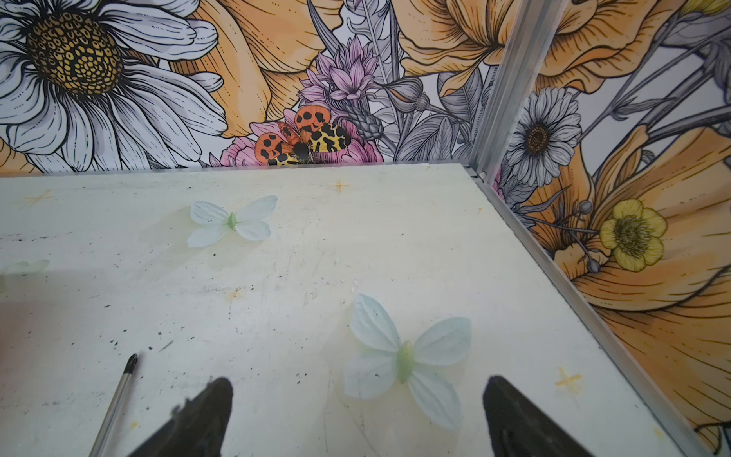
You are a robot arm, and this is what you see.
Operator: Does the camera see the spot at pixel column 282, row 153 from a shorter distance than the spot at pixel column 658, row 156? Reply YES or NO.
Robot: NO
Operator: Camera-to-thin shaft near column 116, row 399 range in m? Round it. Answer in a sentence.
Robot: The z-distance from the camera to the thin shaft near column 116, row 399 is 0.17 m.
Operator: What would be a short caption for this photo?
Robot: White work surface beside floral panels
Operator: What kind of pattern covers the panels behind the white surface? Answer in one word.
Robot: Floral
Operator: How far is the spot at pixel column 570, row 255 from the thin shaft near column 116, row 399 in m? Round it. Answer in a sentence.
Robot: From the spot at pixel column 570, row 255 to the thin shaft near column 116, row 399 it is 0.46 m.
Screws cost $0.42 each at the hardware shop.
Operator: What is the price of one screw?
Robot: $0.42
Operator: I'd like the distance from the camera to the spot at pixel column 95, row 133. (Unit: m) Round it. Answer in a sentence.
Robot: Seen from the camera, the spot at pixel column 95, row 133 lies at a depth of 0.37 m.
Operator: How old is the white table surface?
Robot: I can't tell the age of the surface from a photo.
